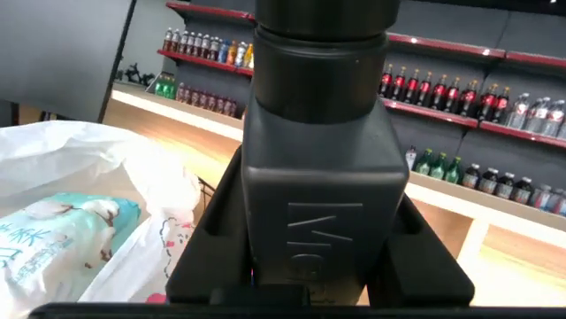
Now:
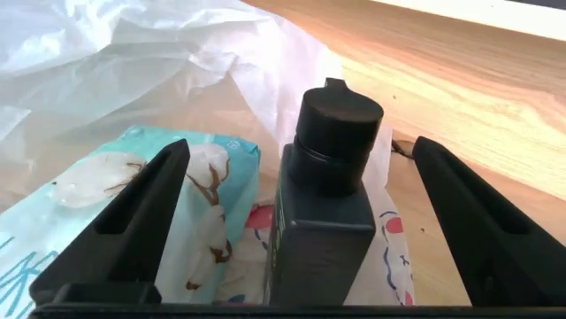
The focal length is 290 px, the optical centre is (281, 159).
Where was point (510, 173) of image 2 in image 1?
hidden
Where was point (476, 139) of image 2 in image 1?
hidden
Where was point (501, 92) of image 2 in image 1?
hidden
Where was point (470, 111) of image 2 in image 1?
hidden
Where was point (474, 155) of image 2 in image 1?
hidden
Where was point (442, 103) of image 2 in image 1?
hidden
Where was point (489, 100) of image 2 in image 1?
hidden
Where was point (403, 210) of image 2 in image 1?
hidden
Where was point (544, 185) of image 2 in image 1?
hidden
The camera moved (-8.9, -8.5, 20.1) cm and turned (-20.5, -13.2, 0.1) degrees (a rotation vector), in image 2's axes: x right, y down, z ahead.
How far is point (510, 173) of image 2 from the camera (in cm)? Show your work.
Same point in image 1: hidden, so can't triangulate
Depth ≈ 32.4 cm
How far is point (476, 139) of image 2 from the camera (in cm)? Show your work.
Same point in image 1: hidden, so can't triangulate
Depth ≈ 33.0 cm
